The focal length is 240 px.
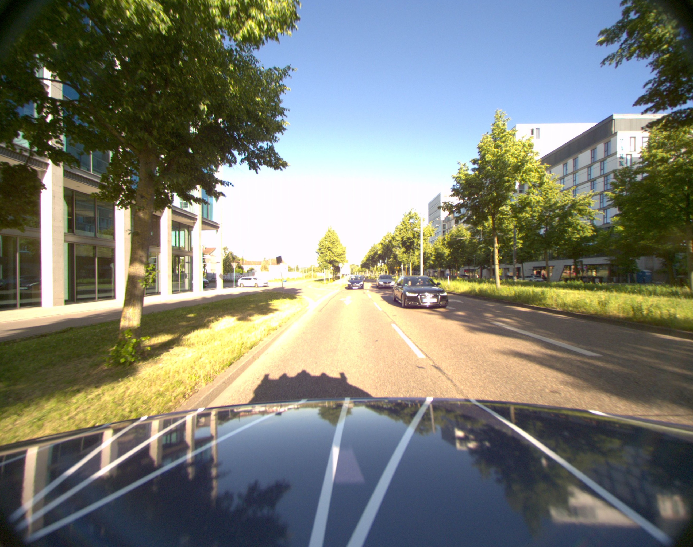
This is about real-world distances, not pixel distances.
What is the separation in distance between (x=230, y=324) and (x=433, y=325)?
256 inches

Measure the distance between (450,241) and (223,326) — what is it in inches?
1659

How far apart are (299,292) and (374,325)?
16.0 m

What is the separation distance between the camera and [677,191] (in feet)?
43.8

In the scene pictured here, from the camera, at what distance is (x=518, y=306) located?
35.5ft

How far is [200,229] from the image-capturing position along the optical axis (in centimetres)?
2380

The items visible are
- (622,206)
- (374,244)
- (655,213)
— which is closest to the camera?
(655,213)

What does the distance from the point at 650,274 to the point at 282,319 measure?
61.8m

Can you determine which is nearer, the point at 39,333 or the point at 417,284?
the point at 39,333

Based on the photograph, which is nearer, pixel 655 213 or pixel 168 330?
pixel 168 330

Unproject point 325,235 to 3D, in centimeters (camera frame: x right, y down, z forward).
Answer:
(-402, -731, 4394)

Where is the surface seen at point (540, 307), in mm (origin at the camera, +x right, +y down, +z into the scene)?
(7718, 1228, 9749)

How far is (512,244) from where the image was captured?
3245cm

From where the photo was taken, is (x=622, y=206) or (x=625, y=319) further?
(x=622, y=206)

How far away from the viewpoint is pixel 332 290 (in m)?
24.7

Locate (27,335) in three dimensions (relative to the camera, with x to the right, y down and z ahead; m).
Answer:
(-9.29, 1.71, 7.05)

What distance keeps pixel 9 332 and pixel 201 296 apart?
486 inches

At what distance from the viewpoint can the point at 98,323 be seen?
8819mm

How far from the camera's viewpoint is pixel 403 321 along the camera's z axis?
8715mm

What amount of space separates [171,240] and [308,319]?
1746cm

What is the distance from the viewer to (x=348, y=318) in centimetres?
901

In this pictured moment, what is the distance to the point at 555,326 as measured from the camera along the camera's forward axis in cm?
774

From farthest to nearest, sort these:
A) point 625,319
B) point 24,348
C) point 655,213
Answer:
point 655,213 > point 625,319 > point 24,348
